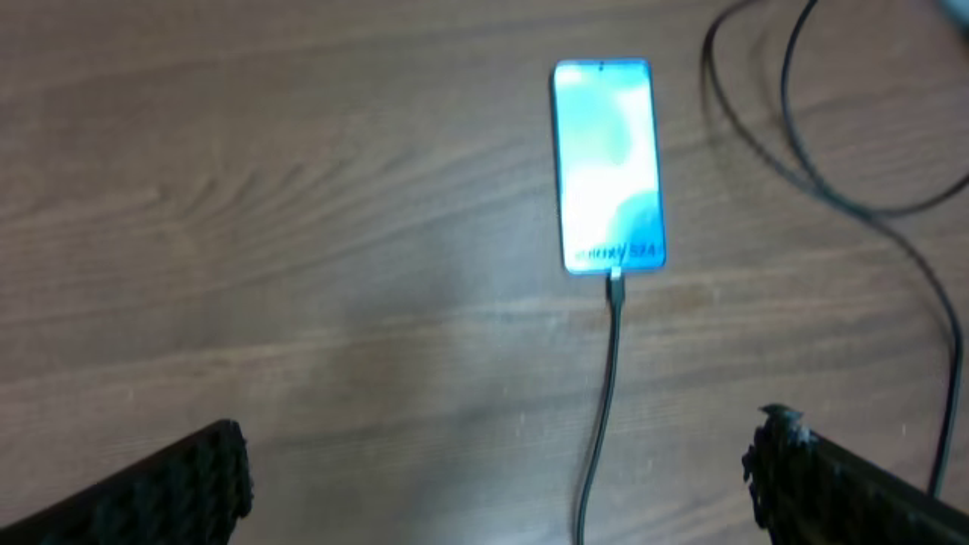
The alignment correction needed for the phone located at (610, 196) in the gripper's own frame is 9.2 centimetres right and 3.6 centimetres down.
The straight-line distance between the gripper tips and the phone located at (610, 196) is 29.5 centimetres.
